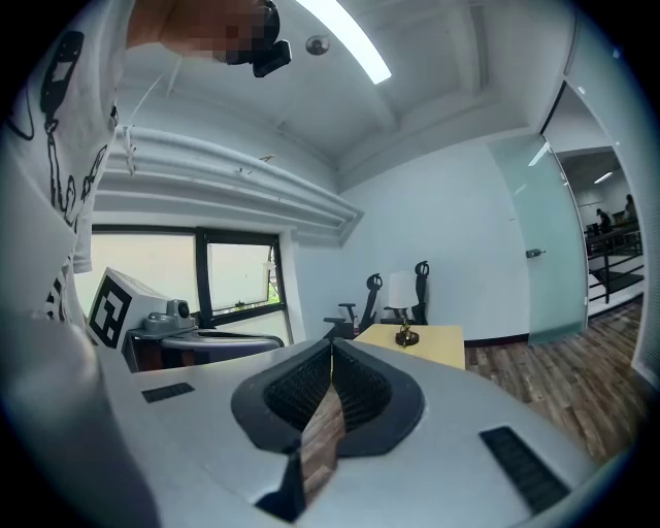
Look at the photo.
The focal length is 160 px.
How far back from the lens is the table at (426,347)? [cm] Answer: I'd say 64 cm.
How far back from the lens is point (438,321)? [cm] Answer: I'd say 160 cm.
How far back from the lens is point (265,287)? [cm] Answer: I'd say 196 cm.
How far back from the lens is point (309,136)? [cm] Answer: I'd say 205 cm.
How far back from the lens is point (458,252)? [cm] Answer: I'd say 147 cm.
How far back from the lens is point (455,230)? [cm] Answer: I'd say 148 cm.
